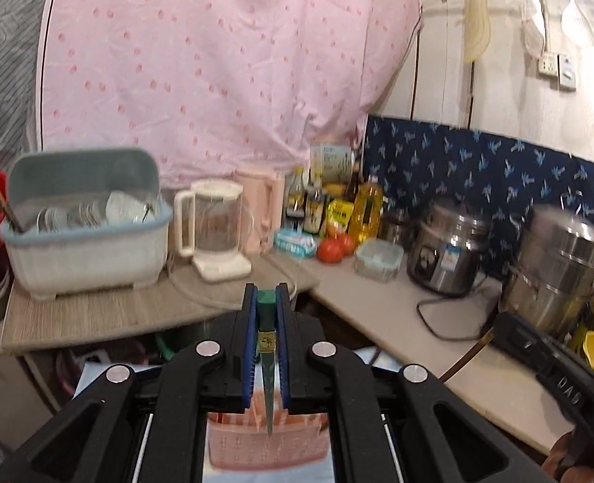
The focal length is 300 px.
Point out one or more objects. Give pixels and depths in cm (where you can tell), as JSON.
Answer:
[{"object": "dish rack", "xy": [84, 225]}, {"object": "green chopstick", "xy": [266, 325]}, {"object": "cooker", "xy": [448, 253], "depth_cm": 78.5}, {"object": "jug", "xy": [213, 229], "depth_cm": 73.5}, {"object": "pink basket", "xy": [266, 445], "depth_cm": 31.5}]

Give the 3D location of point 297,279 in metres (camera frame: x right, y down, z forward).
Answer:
(0.001, 0.103, 0.792)

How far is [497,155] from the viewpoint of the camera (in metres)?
0.834

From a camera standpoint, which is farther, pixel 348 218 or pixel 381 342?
pixel 348 218

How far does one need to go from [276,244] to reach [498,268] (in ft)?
2.805

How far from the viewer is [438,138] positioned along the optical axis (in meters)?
1.004

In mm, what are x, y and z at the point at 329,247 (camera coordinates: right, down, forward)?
(105, 19, 948)

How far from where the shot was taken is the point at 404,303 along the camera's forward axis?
0.793 meters

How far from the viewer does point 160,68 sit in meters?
0.638

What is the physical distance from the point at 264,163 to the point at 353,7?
2.409 feet

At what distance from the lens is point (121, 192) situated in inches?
26.44

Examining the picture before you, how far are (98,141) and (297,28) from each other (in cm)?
78.4

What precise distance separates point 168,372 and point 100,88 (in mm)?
807

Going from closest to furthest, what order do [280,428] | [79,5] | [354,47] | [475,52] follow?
1. [280,428]
2. [79,5]
3. [475,52]
4. [354,47]

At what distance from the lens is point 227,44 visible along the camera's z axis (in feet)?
2.382

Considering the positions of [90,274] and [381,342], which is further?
[381,342]

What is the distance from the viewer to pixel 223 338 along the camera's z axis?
8.6cm

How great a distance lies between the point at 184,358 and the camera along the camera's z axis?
7.0 centimetres
